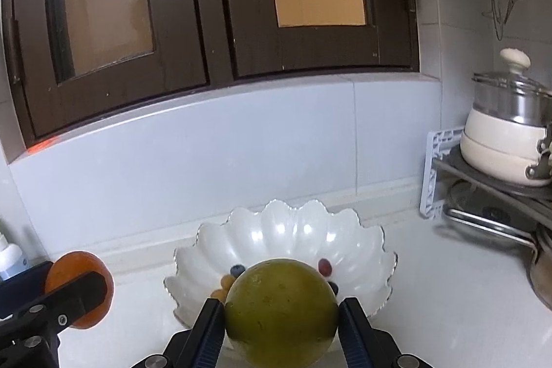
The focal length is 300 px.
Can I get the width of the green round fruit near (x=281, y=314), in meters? 0.044 m.
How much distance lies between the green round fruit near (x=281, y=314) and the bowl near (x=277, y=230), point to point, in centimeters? 36.8 cm.
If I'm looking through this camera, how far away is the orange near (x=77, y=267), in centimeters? 13.5 cm.
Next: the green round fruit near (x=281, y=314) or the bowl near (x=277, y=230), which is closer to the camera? The green round fruit.
